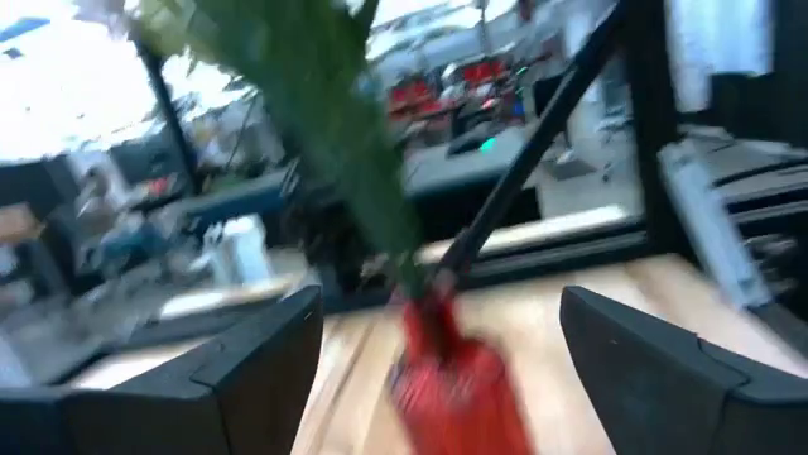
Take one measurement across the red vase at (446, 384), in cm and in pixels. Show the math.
Actual size ≈ 4.5 cm
Opposite edges: (394, 401), (506, 365)
Size in the image = √((506 − 394)² + (401 − 365)²) = 118 px
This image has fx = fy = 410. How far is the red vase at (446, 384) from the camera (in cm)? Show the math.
Depth = focal length × actual size ÷ size in the image = 410 × 4.5 ÷ 118 = 15.6 cm
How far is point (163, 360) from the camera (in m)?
0.500
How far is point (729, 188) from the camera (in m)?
0.438
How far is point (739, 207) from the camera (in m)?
0.406
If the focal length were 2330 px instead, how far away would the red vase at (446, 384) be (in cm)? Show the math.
Depth = focal length × actual size ÷ size in the image = 2330 × 4.5 ÷ 118 = 88.9 cm
